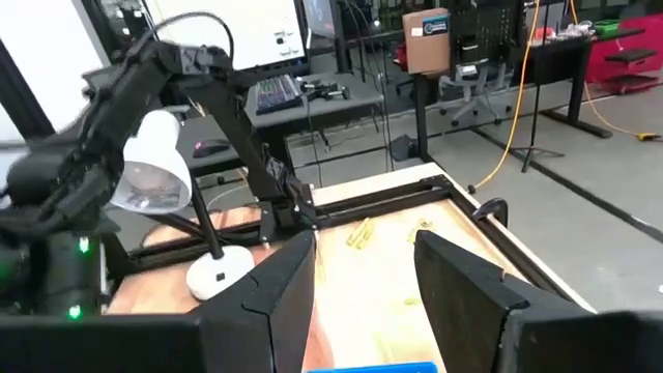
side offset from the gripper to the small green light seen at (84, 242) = Left by 25 cm
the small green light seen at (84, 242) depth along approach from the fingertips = 17 cm
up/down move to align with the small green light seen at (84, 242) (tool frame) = Down by 10 cm
